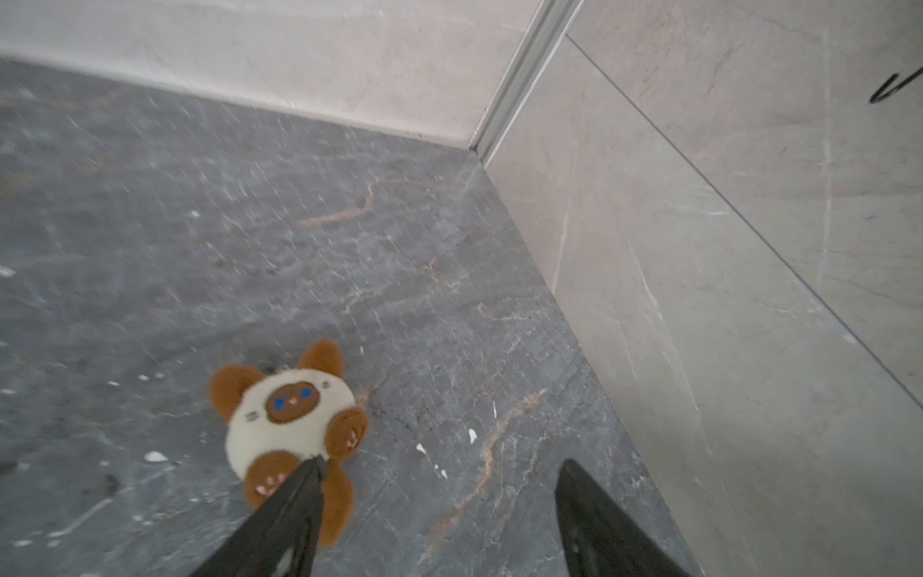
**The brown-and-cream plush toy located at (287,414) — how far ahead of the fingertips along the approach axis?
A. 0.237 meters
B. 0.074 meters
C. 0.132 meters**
B

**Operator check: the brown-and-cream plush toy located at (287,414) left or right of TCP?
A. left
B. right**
A

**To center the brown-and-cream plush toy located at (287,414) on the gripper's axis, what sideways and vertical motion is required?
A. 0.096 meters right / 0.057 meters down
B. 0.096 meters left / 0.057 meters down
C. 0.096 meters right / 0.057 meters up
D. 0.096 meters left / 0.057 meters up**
B

